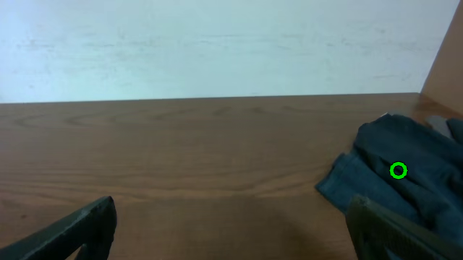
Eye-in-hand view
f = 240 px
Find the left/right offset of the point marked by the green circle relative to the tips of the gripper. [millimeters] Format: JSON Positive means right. {"right_mm": 214}
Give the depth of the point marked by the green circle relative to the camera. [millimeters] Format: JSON {"result_mm": 297}
